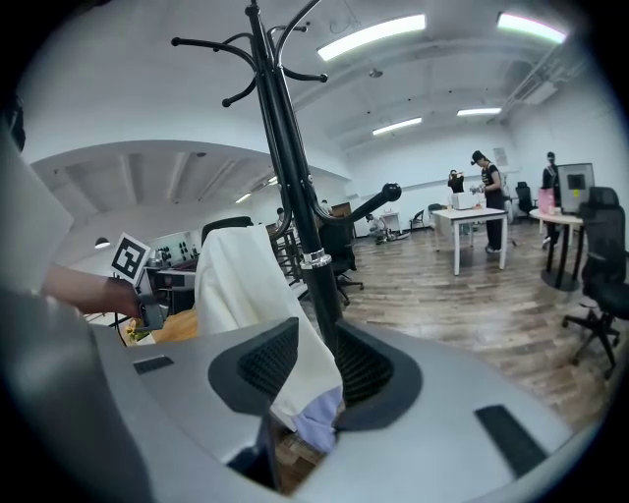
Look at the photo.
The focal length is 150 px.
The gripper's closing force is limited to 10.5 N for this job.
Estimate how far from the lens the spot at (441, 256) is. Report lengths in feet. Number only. 7.0
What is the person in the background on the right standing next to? A white table
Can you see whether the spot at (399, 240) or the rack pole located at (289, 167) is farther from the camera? spot at (399, 240)
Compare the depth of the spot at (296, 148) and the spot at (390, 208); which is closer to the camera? spot at (296, 148)
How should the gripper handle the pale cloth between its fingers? Grip it firmly but gently, and move it slowly so it doesn't snag or slip.
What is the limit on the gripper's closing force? The closing force is limited to 10.5 N.
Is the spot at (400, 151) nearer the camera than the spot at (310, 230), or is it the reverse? spot at (310, 230)
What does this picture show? A fisheye view from a gripper holding pale cloth near a black coat rack, in a white room with a wooden floor, office chairs and tables.
